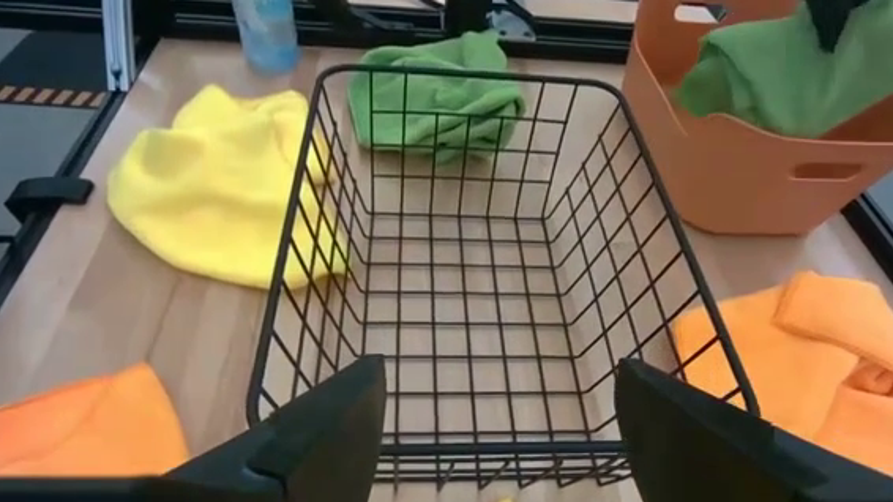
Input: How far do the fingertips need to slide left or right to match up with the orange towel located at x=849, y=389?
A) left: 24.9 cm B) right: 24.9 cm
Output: B)
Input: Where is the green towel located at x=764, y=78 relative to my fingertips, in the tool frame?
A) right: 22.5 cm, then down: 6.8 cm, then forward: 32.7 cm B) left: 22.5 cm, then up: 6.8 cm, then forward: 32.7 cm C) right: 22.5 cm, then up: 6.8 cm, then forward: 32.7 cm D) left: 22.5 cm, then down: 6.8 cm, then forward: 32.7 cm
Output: C)
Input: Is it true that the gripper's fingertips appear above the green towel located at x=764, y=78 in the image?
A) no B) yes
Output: A)
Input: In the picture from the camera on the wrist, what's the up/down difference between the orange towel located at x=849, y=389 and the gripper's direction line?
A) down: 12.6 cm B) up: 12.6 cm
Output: A)
